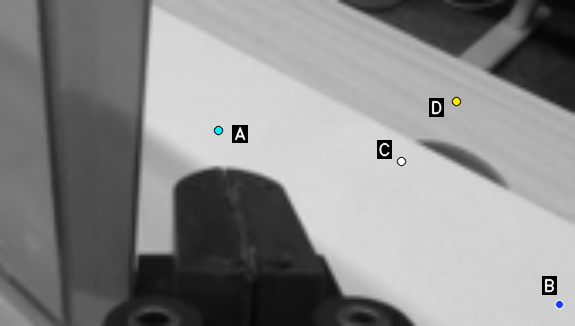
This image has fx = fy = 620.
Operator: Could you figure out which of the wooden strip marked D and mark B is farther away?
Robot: Looks like the wooden strip marked D.
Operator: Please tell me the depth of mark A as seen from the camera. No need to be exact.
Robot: Approximately 223 millimetres.
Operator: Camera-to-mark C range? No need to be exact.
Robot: Approximately 226 millimetres.
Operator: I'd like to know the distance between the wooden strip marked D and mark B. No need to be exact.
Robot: About 124 millimetres, straight-line.
